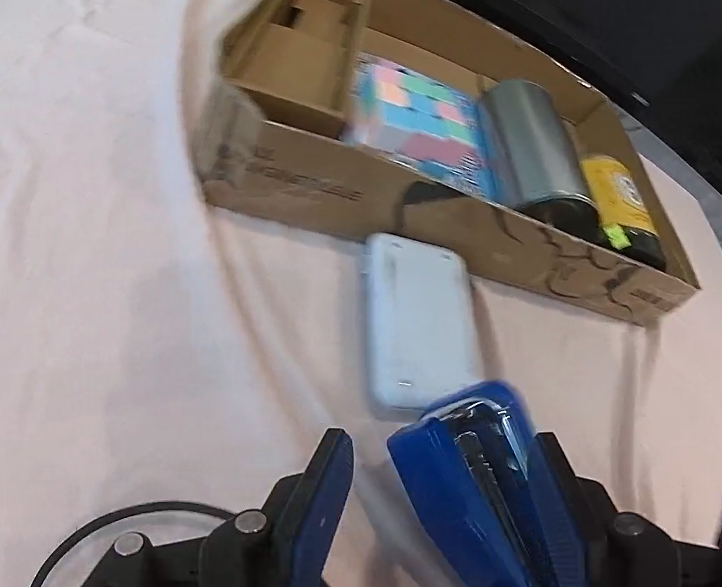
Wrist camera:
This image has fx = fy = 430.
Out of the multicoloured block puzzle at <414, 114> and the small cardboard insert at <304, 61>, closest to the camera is the multicoloured block puzzle.
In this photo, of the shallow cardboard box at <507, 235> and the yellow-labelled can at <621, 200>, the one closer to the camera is the shallow cardboard box.
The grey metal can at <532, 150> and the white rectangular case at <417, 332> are 17.2 centimeters apart.
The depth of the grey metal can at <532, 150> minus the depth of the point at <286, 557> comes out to 22.8 centimeters.
